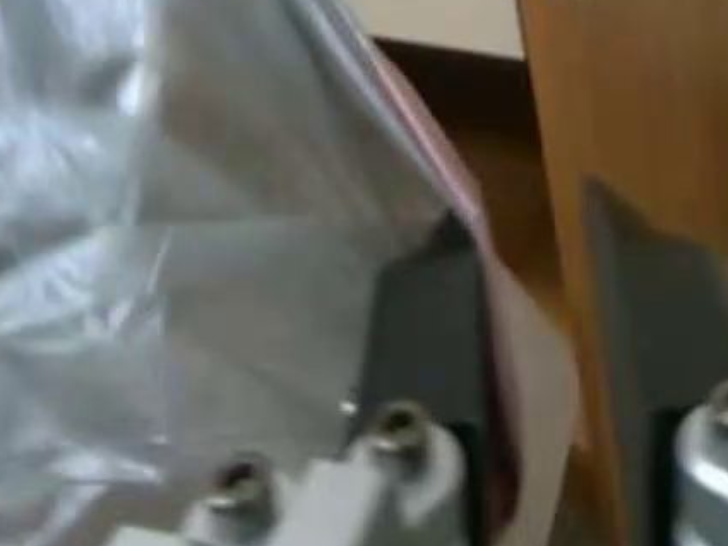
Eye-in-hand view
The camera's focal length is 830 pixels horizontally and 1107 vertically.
**Question:** What's the camera's distance to the point at <564, 182>? Roughly is fine.
**Answer:** about 407mm

**Question:** what depth is the point at <600, 19> at
Roughly is fine.
**Answer:** about 408mm

**Question:** how far apart the point at <600, 19> and the point at <576, 94>
Roughly is fine.
**Answer:** about 37mm

**Question:** Camera distance of the point at <583, 122>? Roughly is fine.
**Answer:** about 408mm

**Question:** How long would a straight line from the point at <572, 9> to the point at <583, 122> be? Roughly is fine.
**Answer:** about 47mm

**Question:** distance camera the point at <576, 94>
Roughly is fine.
**Answer:** about 398mm

**Question:** does the point at <572, 9> sit further than 200mm away from the lens
**Answer:** yes

